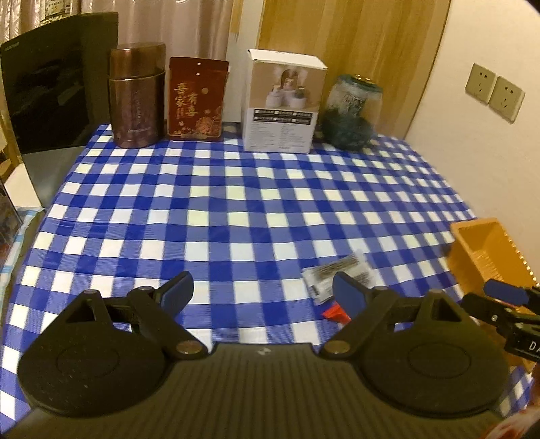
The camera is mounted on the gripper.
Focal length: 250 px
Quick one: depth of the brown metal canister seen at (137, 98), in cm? 36.7 cm, roughly.
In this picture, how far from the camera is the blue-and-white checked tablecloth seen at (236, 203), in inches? I'd estimate 14.3 in.
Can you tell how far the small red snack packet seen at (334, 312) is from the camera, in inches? 9.7 in, roughly.
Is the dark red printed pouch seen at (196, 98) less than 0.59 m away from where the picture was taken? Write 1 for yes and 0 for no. 1
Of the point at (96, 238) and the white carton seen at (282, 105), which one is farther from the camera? That's the white carton seen at (282, 105).
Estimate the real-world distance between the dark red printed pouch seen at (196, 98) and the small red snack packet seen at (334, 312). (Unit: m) I'd say 0.401 m.
